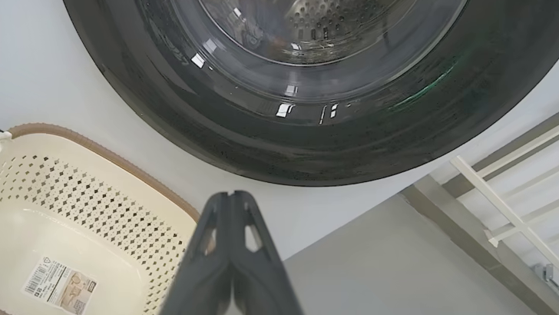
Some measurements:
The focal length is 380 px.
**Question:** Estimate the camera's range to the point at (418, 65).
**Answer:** 35.7 centimeters

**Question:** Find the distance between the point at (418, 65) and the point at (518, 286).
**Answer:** 155.3 centimeters

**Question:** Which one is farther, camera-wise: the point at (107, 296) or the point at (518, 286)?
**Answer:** the point at (518, 286)

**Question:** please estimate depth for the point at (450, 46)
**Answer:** 33.9 centimeters

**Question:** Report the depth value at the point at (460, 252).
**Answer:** 148.7 centimeters

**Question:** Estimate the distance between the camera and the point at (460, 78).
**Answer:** 34.7 centimeters

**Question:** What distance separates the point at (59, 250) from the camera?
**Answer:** 45.4 centimeters

